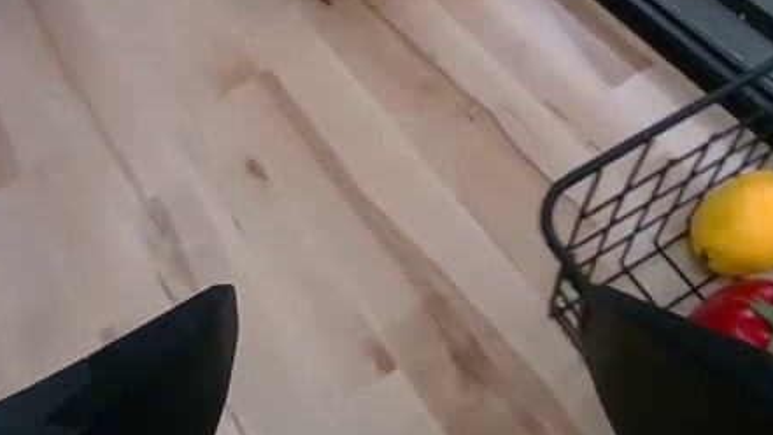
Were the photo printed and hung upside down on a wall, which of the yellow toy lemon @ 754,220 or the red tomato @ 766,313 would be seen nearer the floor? the yellow toy lemon
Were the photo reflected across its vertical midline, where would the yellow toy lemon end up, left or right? left
